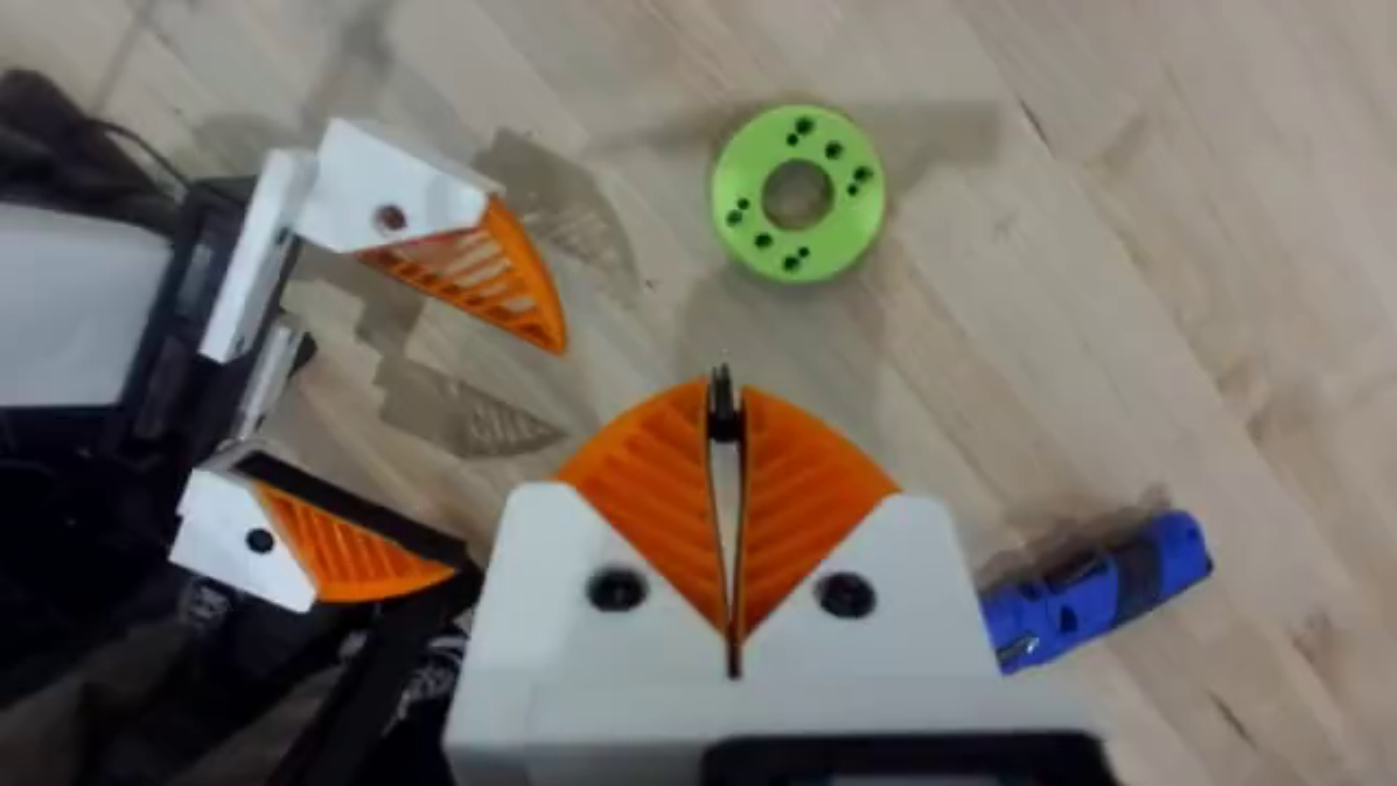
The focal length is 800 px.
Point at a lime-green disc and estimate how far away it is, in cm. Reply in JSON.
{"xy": [797, 132], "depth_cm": 40.1}
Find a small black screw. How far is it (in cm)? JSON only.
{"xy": [845, 597], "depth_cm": 13.3}
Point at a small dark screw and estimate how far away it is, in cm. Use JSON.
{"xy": [258, 538], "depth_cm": 29.7}
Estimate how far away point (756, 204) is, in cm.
40.8
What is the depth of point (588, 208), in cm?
43.0
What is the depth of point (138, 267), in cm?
24.9
